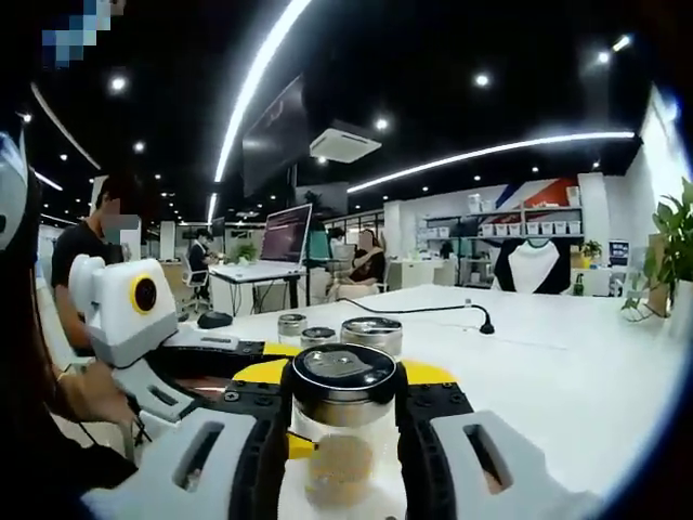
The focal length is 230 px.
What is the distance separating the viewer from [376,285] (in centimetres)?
248.6

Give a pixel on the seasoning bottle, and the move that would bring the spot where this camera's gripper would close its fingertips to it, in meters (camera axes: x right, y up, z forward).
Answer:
(342, 433), offset (-0.012, -0.028, -0.041)

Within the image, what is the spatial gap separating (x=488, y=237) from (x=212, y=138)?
5.842 meters

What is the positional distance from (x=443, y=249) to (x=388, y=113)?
366.6 cm

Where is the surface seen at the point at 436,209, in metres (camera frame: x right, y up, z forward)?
(2.342, 1.279, 5.354)

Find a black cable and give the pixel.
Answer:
(433, 309)

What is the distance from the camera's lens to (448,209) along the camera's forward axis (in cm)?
518.6

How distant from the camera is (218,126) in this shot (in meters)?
2.611

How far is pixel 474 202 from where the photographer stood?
4621 mm

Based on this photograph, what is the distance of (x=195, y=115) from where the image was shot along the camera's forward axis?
217.9 cm

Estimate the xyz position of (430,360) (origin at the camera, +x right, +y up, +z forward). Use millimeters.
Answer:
(150, -174, 350)

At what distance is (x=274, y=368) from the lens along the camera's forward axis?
96 millimetres

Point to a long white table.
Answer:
(563, 379)

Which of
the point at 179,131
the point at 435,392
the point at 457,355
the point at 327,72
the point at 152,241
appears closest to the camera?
the point at 435,392

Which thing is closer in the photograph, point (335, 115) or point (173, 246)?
point (335, 115)

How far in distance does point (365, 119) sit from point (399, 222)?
3.102m

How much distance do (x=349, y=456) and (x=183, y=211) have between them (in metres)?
6.577

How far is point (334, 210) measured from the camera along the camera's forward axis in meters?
2.101

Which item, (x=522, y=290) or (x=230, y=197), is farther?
(x=230, y=197)

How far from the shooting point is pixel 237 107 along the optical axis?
193.6cm
